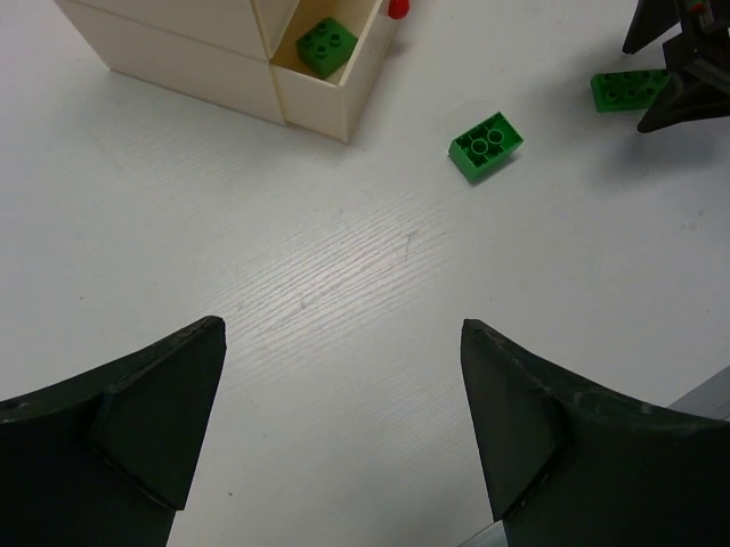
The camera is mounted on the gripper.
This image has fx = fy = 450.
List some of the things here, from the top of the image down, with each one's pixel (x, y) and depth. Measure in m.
white drawer box: [221, 76], 0.333 m
white drawer box: [333, 107], 0.326 m

